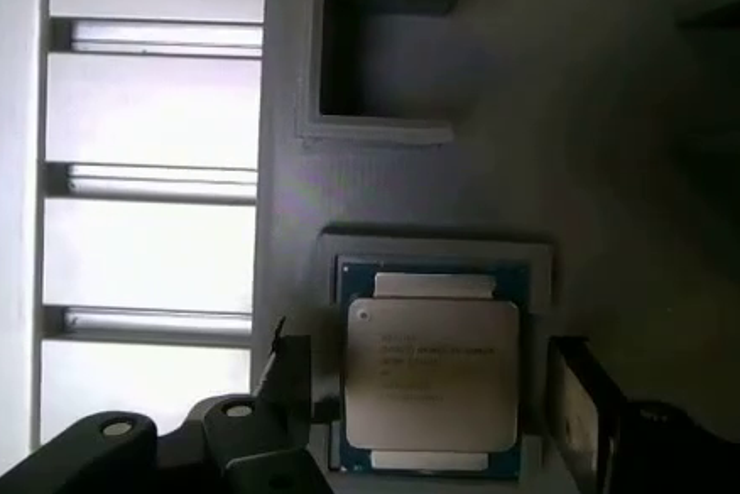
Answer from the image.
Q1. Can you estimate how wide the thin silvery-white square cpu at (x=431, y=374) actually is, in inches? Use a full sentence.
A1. The breadth of the thin silvery-white square cpu at (x=431, y=374) is about 1.7 inches.

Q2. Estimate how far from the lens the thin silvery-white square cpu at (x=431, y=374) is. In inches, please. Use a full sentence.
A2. Measured from the camera, the thin silvery-white square cpu at (x=431, y=374) is 6.3 inches away.

